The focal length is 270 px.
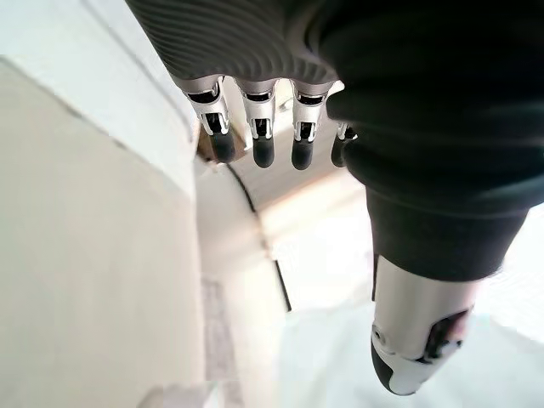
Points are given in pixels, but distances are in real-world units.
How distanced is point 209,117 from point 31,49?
503mm

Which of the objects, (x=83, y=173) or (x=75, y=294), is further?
(x=83, y=173)

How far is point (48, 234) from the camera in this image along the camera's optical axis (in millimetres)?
318

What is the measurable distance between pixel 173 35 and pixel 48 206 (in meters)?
0.373

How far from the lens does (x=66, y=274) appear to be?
311mm

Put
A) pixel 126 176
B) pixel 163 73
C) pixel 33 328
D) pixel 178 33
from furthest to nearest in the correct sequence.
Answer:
pixel 163 73, pixel 126 176, pixel 33 328, pixel 178 33

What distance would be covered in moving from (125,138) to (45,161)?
21.3cm

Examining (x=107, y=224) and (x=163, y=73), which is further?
(x=163, y=73)

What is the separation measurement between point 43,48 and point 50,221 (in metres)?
0.337

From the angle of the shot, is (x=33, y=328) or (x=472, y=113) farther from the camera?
(x=33, y=328)

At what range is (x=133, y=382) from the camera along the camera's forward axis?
1.103ft

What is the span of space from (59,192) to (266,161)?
1.077 feet

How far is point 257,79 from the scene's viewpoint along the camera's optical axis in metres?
0.088

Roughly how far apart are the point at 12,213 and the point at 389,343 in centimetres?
39.7

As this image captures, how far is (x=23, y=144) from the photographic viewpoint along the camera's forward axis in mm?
342

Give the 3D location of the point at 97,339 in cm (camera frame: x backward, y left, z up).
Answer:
(-31.2, 21.4, -14.1)

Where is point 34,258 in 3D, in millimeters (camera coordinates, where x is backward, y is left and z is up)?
(-288, 267, -43)

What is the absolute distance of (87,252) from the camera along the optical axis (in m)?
0.351

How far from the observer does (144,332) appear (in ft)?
1.246

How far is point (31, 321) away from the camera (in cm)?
25.8

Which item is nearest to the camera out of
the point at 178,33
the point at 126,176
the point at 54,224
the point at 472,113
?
the point at 472,113

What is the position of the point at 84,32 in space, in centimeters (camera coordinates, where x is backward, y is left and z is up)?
(-58.7, 43.6, 41.9)

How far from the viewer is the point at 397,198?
0.182ft
